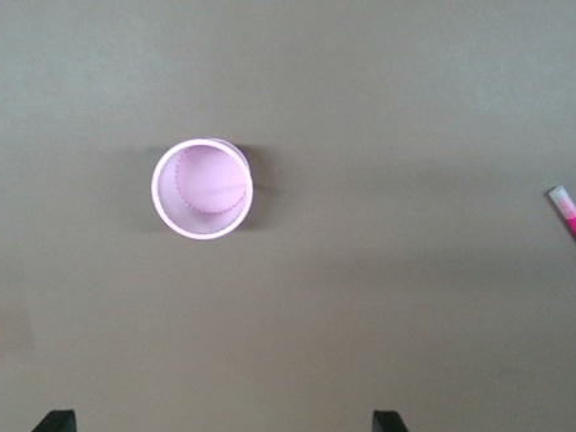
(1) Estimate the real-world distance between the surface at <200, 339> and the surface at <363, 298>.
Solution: 19.5cm
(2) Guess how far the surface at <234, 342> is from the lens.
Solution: 57.7cm
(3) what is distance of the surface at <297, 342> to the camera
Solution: 58.1cm
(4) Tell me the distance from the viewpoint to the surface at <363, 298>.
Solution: 57.5cm
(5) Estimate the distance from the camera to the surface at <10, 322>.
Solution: 55.9cm
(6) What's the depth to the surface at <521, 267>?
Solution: 57.9cm
